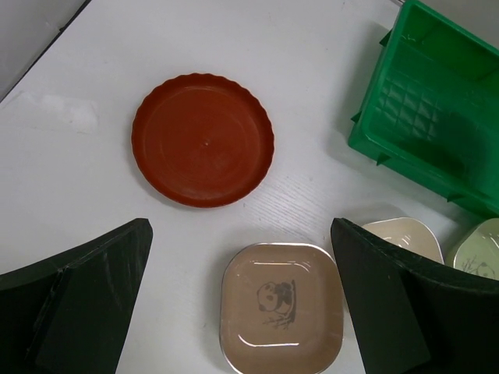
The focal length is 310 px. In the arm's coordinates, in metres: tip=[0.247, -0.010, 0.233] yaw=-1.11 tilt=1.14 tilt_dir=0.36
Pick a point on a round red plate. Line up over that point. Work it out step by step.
Round red plate: at (203, 136)
Spot straight below the gripper: (205, 248)
Gap right in the picture ≈ -0.006 m
Gap up in the picture ≈ 0.139 m
Picture right, in the arm's axes = (cos(yaw), sin(yaw)) = (cos(-1.11), sin(-1.11)) = (0.445, -0.896)
Picture up, in the arm's axes = (-sin(yaw), cos(yaw)) = (0.896, 0.445)
Move = gap right × picture right + gap up × picture up = -0.006 × (0.445, -0.896) + 0.139 × (0.896, 0.445) = (0.122, 0.067) m
Goal = tip + move = (0.247, -0.010) + (0.122, 0.067) = (0.369, 0.057) m
Length of the move = √(0.122² + 0.067²) = 0.139 m
Lined up to begin with (within 0.02 m)? 0.139 ≥ 0.02, so no
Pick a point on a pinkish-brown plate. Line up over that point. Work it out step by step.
Pinkish-brown plate: at (281, 319)
Spot straight below the gripper: (205, 248)
Gap right in the picture ≈ 0.093 m
Gap up in the picture ≈ -0.082 m
Picture right, in the arm's axes = (cos(yaw), sin(yaw)) = (cos(-1.11), sin(-1.11)) = (0.445, -0.896)
Picture up, in the arm's axes = (-sin(yaw), cos(yaw)) = (0.896, 0.445)
Move = gap right × picture right + gap up × picture up = 0.093 × (0.445, -0.896) + (-0.082) × (0.896, 0.445) = (-0.032, -0.120) m
Goal = tip + move = (0.247, -0.010) + (-0.032, -0.120) = (0.215, -0.130) m
Length of the move = √((-0.032)² + (-0.120)²) = 0.124 m
Lined up to begin with (within 0.02 m)? 0.124 ≥ 0.02, so no
